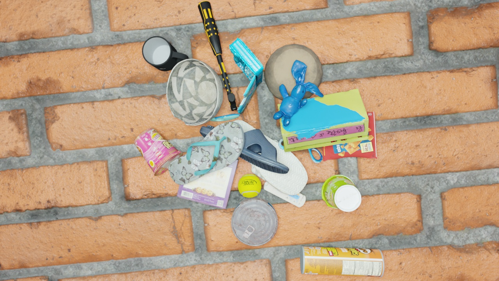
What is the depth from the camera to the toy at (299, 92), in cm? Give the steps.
Opposite edges: (273, 118), (314, 84)
True size across the line of sight ≈ 13.6 cm
Size in the image = √((314 - 273)² + (118 - 84)²) = 53 px
Focal length ≈ 360 px
Depth = focal length · true size / size in the image = 360 · 13.6 / 53 = 92.4 cm
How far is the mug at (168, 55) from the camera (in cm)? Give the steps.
Opposite edges: (145, 41), (175, 65)
True size across the line of sight ≈ 10.4 cm
Size in the image = √((175 - 145)² + (65 - 41)²) = 38 px
Depth = focal length · true size / size in the image = 360 · 10.4 / 38 = 98.5 cm
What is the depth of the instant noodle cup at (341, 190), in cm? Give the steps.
Opposite edges: (321, 195), (361, 195)
True size across the line of sight ≈ 10.8 cm
Size in the image = 361 - 321 = 40 px
Depth = focal length · true size / size in the image = 360 · 10.8 / 40 = 97.2 cm
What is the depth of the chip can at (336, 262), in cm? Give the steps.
Opposite edges: (300, 260), (384, 262)
True size across the line of sight ≈ 23.3 cm
Size in the image = √((384 - 300)² + (262 - 260)²) = 84 px
Depth = focal length · true size / size in the image = 360 · 23.3 / 84 = 99.9 cm
